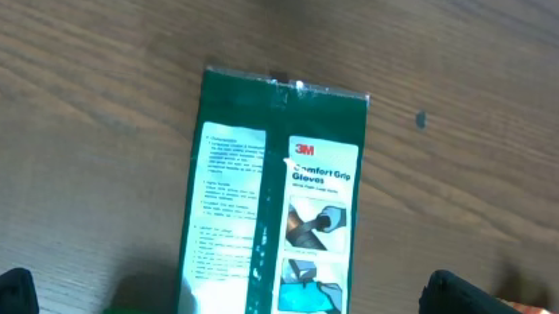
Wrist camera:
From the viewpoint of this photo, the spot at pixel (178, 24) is 34.4 centimeters away.
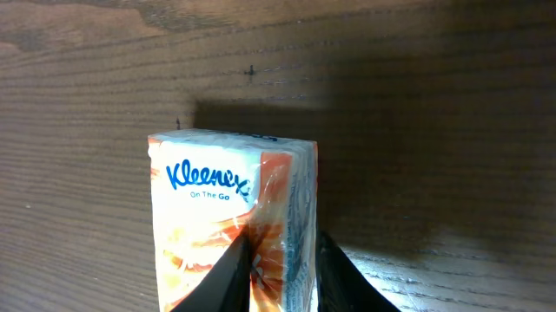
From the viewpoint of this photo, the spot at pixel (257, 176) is 8.0 centimeters away.
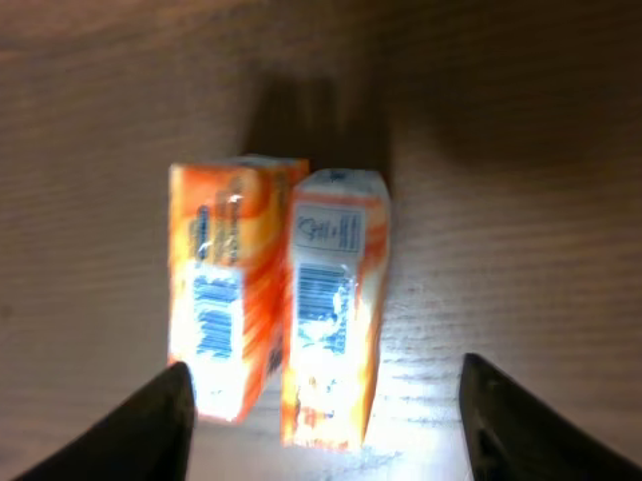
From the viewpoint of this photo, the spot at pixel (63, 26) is 16.3 centimeters away.
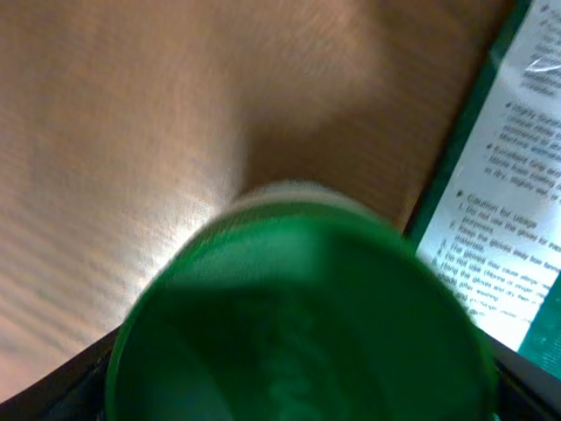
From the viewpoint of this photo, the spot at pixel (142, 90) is 13.9 centimeters away.
